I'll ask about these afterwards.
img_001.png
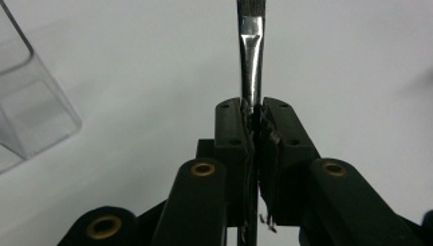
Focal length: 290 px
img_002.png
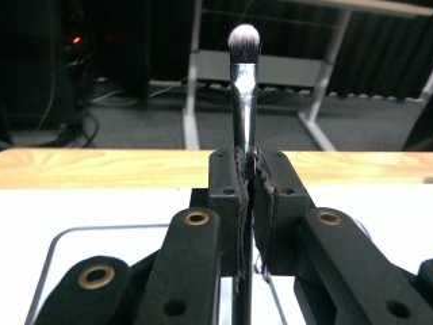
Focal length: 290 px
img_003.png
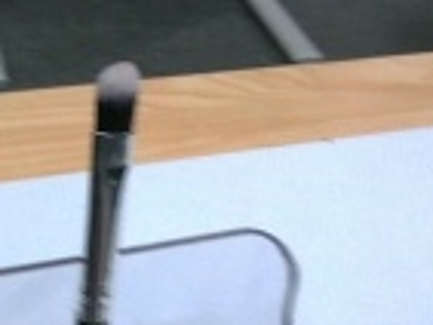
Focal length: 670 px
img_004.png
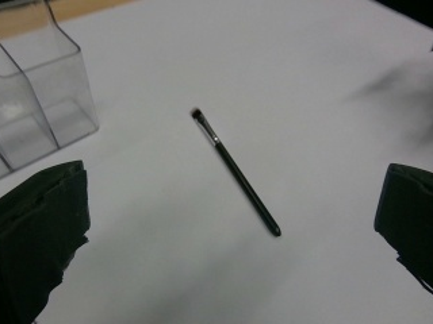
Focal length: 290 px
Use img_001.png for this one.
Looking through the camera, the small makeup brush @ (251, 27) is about 88 millimeters away.
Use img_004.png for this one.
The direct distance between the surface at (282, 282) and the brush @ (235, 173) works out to 99 millimeters.
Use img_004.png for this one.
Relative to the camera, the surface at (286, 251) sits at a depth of 237 millimeters.
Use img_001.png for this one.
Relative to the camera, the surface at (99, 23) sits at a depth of 256 millimeters.
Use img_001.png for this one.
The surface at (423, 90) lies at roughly 278 millimeters from the camera.
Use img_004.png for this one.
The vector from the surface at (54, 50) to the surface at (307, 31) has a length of 356 millimeters.
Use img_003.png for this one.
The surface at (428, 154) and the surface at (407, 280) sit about 95 millimeters from each other.
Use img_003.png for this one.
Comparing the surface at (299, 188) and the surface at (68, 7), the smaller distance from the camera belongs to the surface at (299, 188).
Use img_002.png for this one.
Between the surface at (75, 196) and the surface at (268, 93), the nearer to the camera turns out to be the surface at (75, 196).
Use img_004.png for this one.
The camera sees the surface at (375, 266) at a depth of 242 millimeters.
